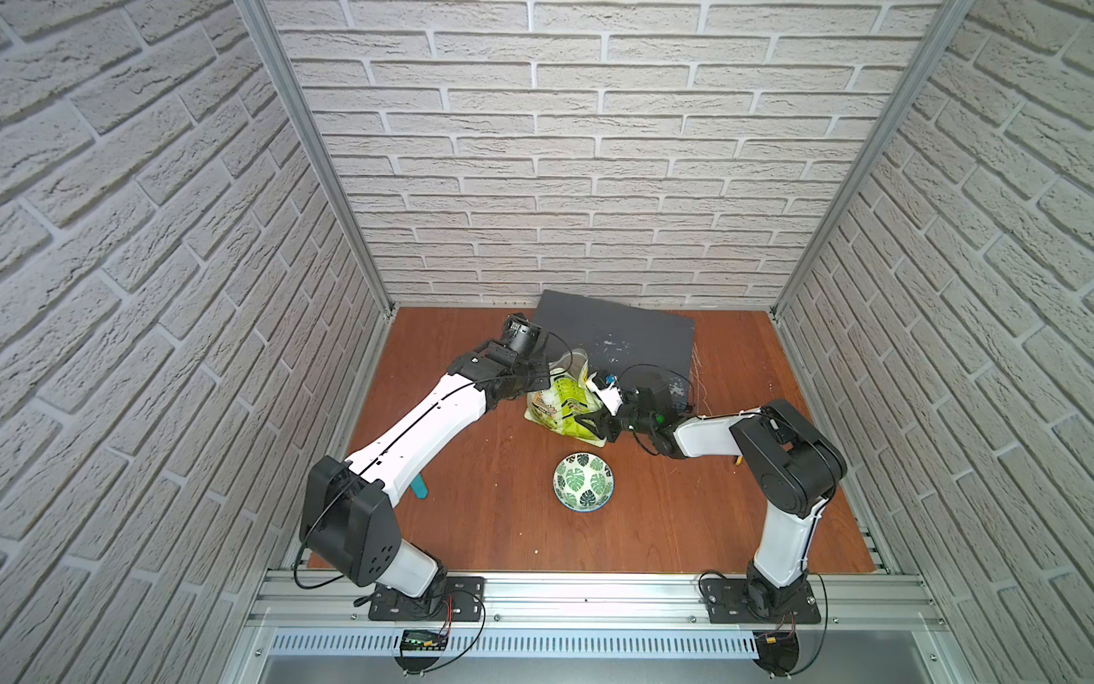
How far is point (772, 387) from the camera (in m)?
1.06
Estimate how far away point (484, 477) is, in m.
0.91
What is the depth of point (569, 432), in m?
0.93
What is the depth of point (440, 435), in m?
0.51
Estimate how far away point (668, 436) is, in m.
0.74
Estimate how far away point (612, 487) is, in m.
0.84
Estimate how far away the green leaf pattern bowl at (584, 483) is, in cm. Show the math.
Edges: (552, 483), (615, 483)
True size ~ 13.0 cm
Size in pixels = 615 - 552 = 63 px
Focal length ~ 410 px
Depth = focal length * true size / size in pixels = 410 * 13.0 / 63 = 84.6 cm
